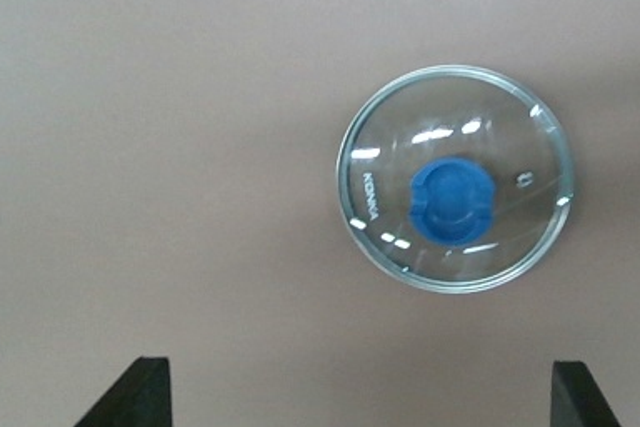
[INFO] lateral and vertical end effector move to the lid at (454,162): Right: 0.043 m, up: 0.015 m.
